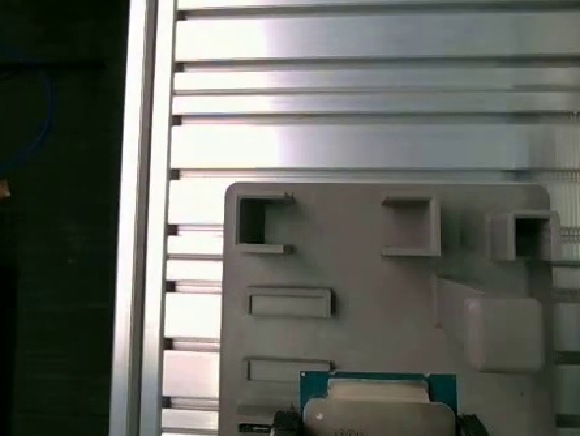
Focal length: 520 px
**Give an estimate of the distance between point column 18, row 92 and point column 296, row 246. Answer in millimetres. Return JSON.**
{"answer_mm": 1282}

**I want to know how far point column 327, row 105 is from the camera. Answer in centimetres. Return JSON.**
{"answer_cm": 37.2}

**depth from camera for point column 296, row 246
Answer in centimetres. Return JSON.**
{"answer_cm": 35.2}

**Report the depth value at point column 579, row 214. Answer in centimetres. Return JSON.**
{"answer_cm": 34.6}

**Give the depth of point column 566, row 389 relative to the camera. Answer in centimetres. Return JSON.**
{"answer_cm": 34.6}

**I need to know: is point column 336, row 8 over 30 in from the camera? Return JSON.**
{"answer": false}

